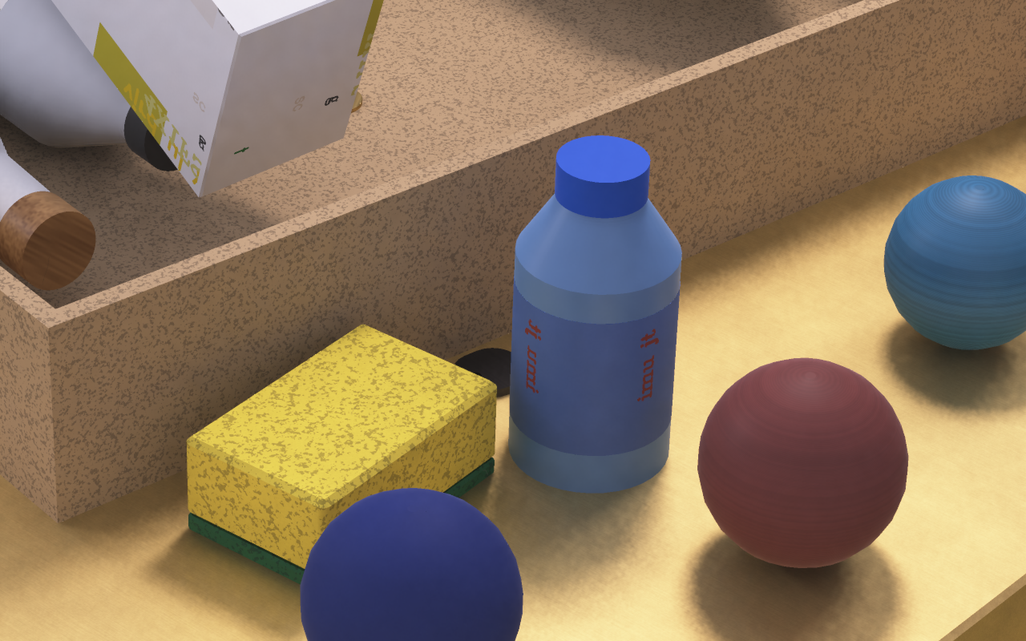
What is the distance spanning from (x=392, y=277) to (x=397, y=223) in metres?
0.021

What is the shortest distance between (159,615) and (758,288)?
28.3 centimetres

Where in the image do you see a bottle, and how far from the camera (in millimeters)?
(595, 325), 1133 millimeters

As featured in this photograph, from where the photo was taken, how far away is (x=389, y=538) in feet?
3.398

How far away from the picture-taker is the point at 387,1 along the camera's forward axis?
1.450m

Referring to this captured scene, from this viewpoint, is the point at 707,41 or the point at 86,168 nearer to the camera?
the point at 86,168

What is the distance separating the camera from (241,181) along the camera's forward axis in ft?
4.346

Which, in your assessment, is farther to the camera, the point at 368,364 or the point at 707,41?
the point at 707,41

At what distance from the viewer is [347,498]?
3.628ft

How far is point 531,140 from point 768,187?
0.129m

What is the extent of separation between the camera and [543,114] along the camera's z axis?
1.374 m

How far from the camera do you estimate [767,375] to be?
1115mm

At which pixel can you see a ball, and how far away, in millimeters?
(802, 462), 1095 millimeters

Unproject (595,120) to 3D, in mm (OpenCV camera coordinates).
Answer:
(28, -69, 1228)

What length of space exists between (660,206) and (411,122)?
0.137 m

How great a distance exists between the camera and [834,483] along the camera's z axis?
43.14 inches

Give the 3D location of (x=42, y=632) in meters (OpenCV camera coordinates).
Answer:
(-0.145, 0.096, 1.097)

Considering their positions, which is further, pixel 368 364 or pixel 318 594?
pixel 368 364

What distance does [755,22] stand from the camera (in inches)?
56.82
